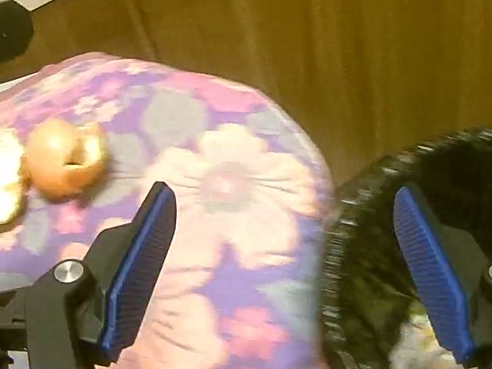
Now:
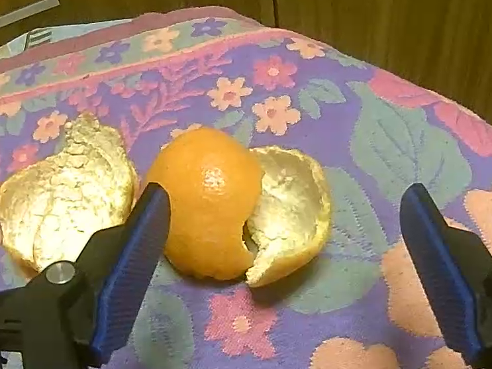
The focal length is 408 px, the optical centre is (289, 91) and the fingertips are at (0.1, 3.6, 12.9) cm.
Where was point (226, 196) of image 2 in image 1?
[56, 148]
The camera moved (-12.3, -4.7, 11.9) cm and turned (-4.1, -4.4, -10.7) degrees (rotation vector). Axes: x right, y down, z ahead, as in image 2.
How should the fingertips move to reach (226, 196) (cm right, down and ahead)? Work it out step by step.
In image 1: (56, 148)
Lens distortion: too large to triangulate
Estimated depth ≈ 14.4 cm
Right of the camera = (x - centre x) * depth / focal length = (226 - 289) * 14.4 / 408 = -2.2 cm
Down from the camera = (y - centre y) * depth / focal length = (196 - 91) * 14.4 / 408 = 3.7 cm
From the fingertips = (right, down, depth) - fingertips = (-2.2, 3.7, 14.4) - (0.1, 3.6, 12.9) = (-2.3, 0.1, 1.5) cm
Would closing now pinch that exact spot? maybe
